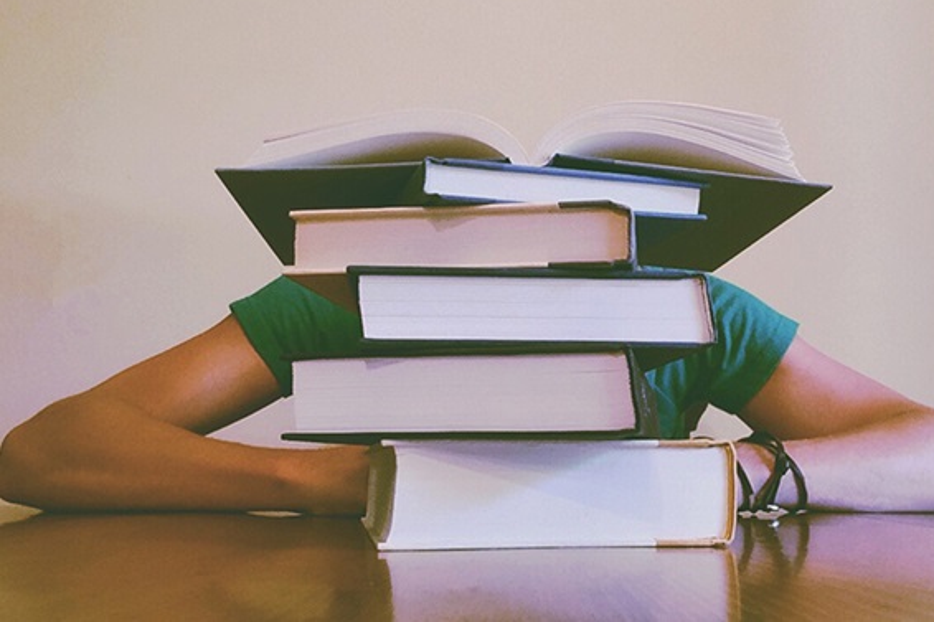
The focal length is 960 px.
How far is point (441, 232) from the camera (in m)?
0.546
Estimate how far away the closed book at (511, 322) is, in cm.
53.2
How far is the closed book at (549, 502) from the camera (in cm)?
52.6
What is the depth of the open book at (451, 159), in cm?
57.6
